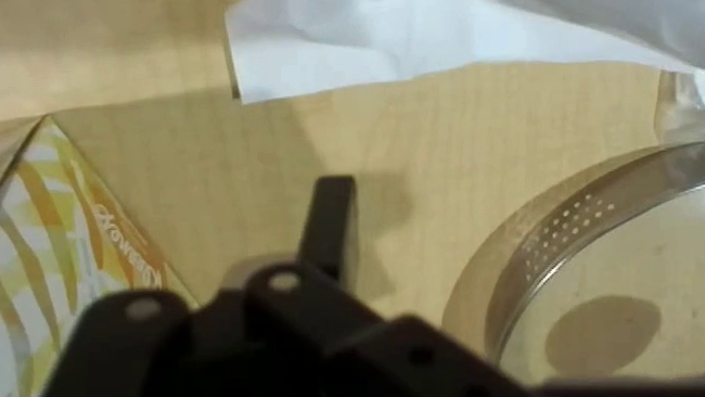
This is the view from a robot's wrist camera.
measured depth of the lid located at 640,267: 37.3cm
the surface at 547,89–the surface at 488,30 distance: 6.6cm
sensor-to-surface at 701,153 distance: 32.6cm
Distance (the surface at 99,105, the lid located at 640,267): 25.0cm
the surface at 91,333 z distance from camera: 10.7cm
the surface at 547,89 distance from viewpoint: 31.1cm
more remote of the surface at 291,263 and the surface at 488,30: The surface at 488,30
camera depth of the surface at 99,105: 29.7cm
